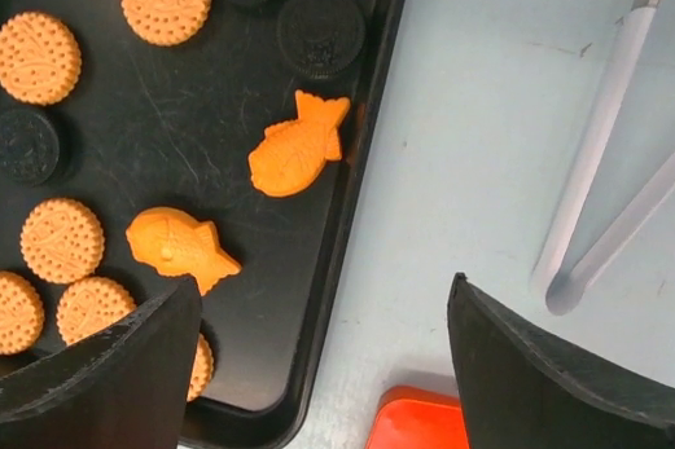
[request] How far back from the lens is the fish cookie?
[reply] Approximately 28.2 centimetres.
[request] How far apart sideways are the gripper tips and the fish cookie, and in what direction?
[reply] Left 1.3 centimetres.
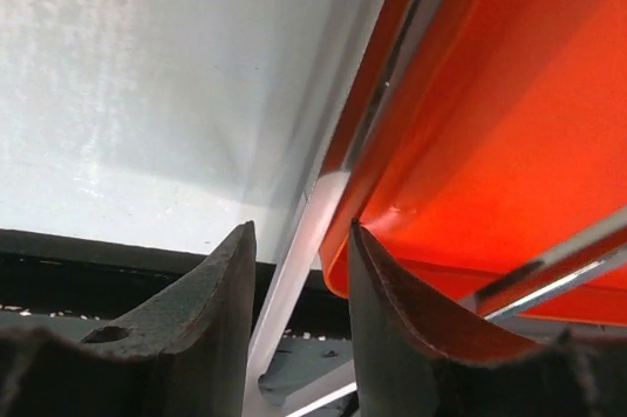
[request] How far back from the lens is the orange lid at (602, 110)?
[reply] Approximately 15.2 centimetres.
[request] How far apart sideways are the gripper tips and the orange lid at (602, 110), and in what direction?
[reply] Right 9.2 centimetres.
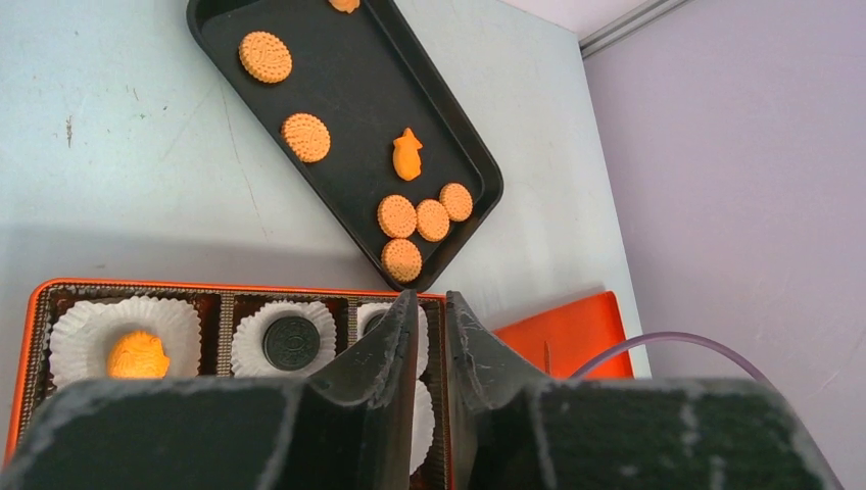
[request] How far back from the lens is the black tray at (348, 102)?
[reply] Approximately 47.3 centimetres.
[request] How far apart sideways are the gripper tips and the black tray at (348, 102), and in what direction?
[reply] Left 9.1 centimetres.
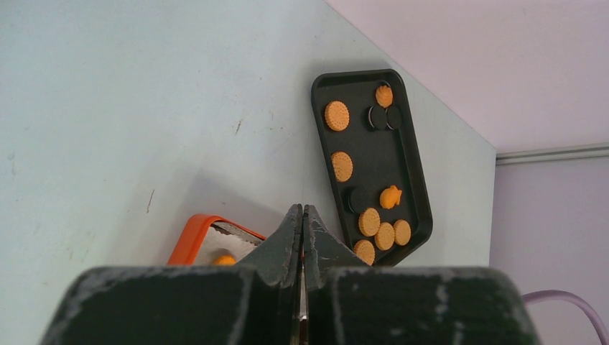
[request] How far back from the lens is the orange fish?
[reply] Approximately 55.7 centimetres.
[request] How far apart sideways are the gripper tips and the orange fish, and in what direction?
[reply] Right 15.4 centimetres.
